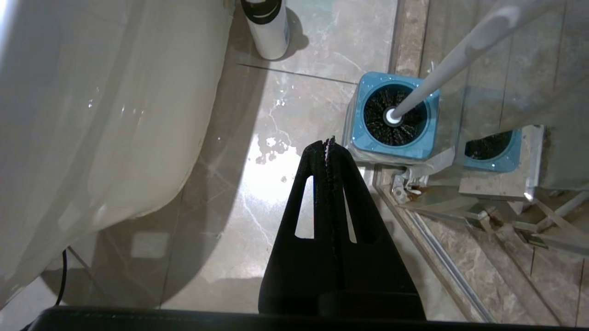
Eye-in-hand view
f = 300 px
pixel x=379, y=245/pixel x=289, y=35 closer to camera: pixel x=379, y=245
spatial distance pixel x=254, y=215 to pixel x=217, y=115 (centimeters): 20.4
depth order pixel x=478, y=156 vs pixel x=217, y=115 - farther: pixel x=217, y=115
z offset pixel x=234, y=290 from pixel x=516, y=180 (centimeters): 32.6
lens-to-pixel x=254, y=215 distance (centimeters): 55.2
